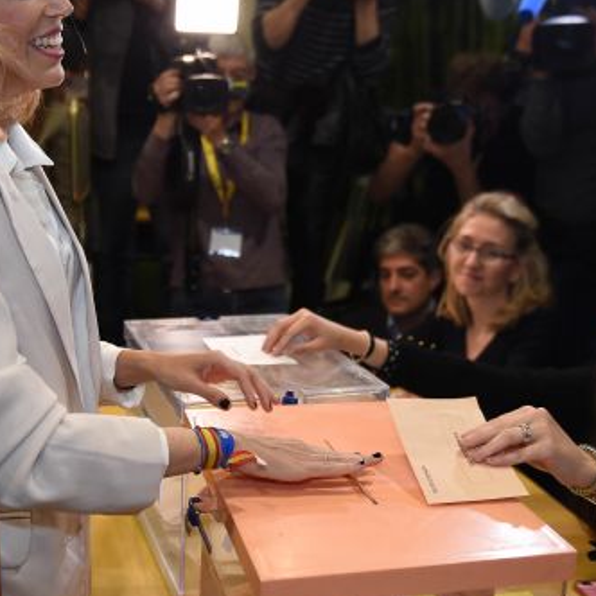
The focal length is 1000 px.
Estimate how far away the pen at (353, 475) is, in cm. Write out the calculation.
Edges: (324, 441), (378, 504)
Physical span across the line of sight ≈ 9.1 cm
Span in the image = √((378 - 324)² + (504 - 441)²) = 83 px
Distance = focal length × physical span / span in the image = 1000 × 9.1 / 83 = 109.6 cm
